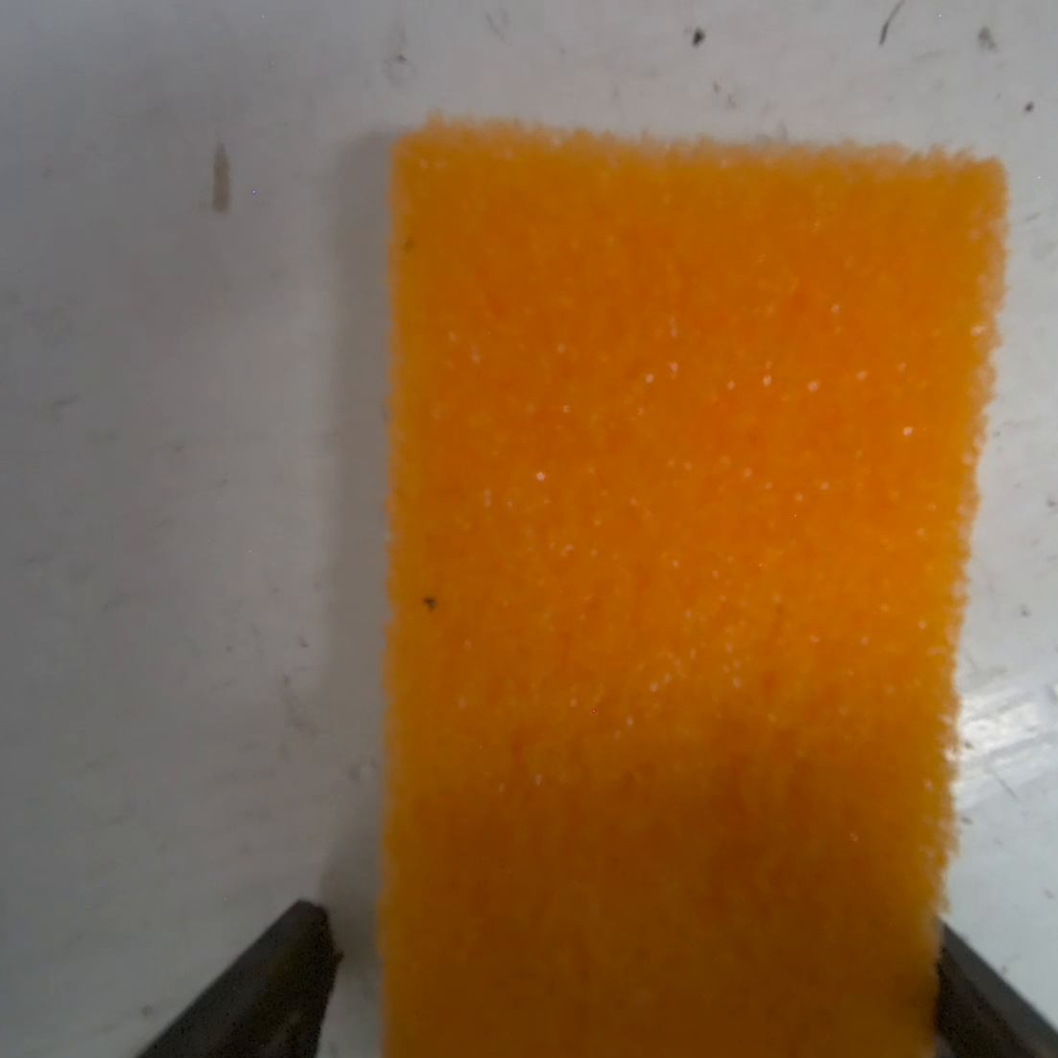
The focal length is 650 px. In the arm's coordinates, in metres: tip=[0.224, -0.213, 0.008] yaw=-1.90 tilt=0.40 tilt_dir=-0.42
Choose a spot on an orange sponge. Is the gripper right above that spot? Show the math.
Orange sponge: at (697, 328)
Where the gripper would land: (595, 921)
Offset right in the picture ≈ 0.011 m
Offset up in the picture ≈ 0.077 m
Picture right, in the arm's axes = (cos(yaw), sin(yaw)) = (cos(-1.90), sin(-1.90)) = (-0.323, -0.946)
Picture up, in the arm's axes = (-sin(yaw), cos(yaw)) = (0.946, -0.323)
Move = offset right · picture right + offset up · picture up = 0.011 · (-0.323, -0.946) + 0.077 · (0.946, -0.323) = (0.069, -0.035) m
New position = tip + move = (0.224, -0.213) + (0.069, -0.035) = (0.293, -0.248) m
Distance to move = √(0.069² + (-0.035)²) = 0.077 m
Lined up (within 0.02 m)? 0.077 ≥ 0.02, so no
